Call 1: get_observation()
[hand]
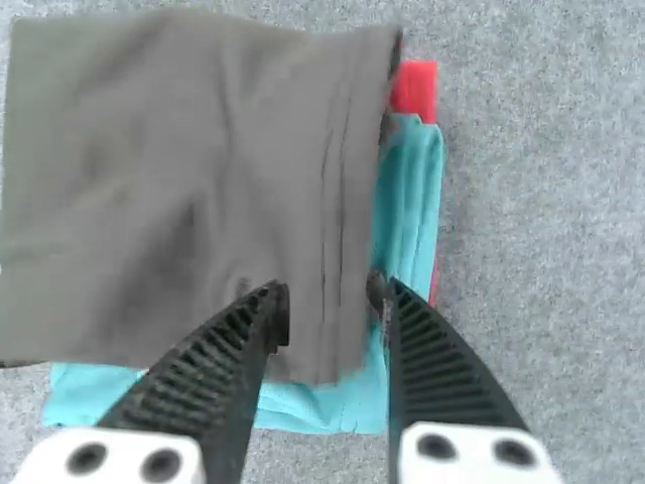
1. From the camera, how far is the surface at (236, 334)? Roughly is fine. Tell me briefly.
I'd estimate 11 cm.
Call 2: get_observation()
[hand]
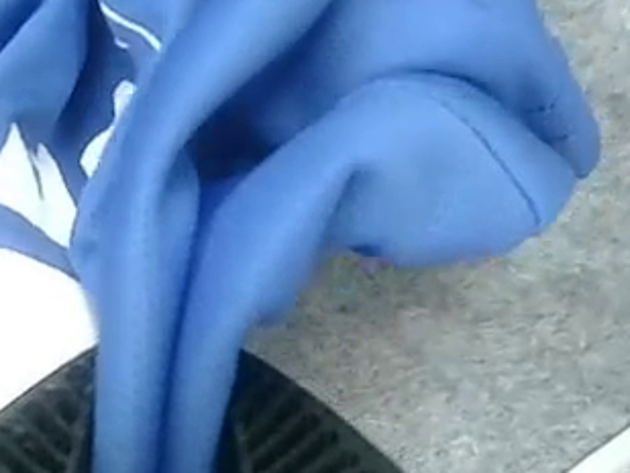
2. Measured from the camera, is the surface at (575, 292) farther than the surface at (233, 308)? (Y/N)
Y.
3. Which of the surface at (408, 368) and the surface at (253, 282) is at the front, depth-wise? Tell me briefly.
Closer: the surface at (253, 282)
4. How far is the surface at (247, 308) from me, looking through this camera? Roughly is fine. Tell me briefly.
The camera is 12 cm from the surface at (247, 308).
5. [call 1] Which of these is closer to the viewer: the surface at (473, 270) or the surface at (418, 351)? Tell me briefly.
Closer: the surface at (418, 351)
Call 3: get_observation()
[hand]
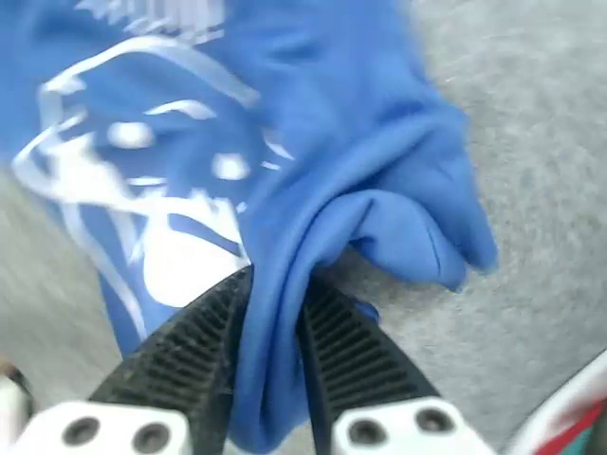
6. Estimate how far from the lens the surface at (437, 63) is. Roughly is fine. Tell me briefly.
18 cm.
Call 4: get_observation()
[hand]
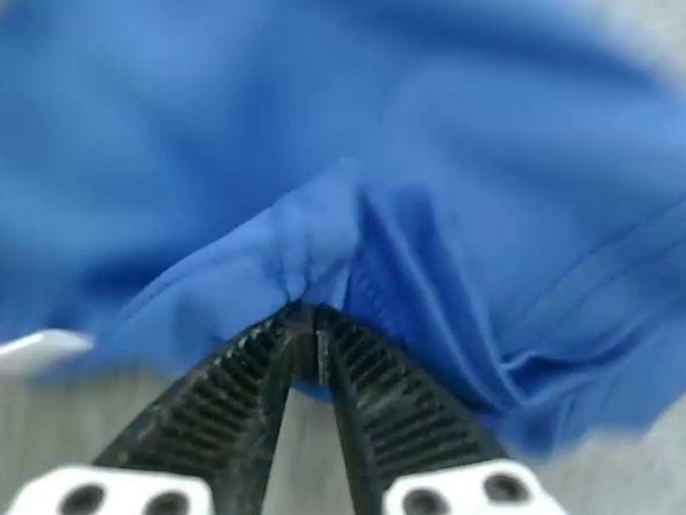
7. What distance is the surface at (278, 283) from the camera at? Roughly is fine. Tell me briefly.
13 cm, roughly.
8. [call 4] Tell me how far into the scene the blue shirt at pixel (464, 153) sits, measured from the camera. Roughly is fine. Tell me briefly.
Roughly 14 cm.
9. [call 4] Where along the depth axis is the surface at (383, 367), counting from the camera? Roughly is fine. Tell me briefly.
I'd say 11 cm.
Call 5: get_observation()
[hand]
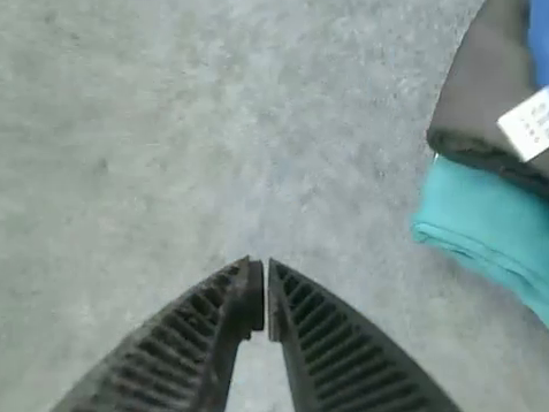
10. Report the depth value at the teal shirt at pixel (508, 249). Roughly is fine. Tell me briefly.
Around 16 cm.
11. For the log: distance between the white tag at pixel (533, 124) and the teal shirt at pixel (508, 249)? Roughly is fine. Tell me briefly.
I'd say 4 cm.
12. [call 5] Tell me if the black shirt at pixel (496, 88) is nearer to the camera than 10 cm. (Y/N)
N.
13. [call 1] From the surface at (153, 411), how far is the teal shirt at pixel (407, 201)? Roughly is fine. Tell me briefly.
Straight line: 13 cm.
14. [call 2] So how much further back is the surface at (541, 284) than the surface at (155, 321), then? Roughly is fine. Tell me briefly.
Depth difference is 8 cm.
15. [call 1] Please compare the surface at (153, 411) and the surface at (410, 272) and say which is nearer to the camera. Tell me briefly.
The surface at (153, 411), I think.
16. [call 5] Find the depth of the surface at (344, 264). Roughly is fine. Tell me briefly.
About 22 cm.
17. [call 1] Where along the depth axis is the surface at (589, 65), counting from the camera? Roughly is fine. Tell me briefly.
Estimated at 24 cm.
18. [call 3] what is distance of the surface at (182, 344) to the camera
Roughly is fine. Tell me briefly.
The surface at (182, 344) sits about 10 cm away.
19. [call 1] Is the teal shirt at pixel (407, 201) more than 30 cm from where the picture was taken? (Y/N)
N.
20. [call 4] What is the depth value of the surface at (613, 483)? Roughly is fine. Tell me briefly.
Looks like 16 cm.
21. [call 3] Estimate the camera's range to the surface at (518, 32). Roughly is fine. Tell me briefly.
Roughly 18 cm from the viewpoint.
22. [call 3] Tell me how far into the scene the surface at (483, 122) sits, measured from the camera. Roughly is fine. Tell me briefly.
Somewhere near 19 cm.
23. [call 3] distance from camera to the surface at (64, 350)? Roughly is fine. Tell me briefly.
Its depth is about 23 cm.
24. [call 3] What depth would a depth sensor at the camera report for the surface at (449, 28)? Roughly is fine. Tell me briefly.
The depth is 18 cm.
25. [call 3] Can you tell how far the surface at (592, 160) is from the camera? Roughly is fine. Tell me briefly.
The camera is 19 cm from the surface at (592, 160).
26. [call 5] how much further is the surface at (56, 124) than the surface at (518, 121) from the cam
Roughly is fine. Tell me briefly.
8 cm.
